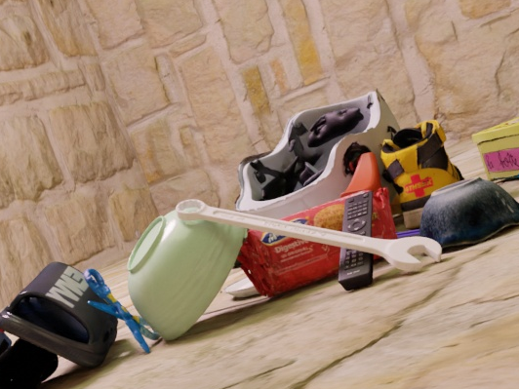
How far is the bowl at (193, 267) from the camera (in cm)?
93.5
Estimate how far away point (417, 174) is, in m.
1.144
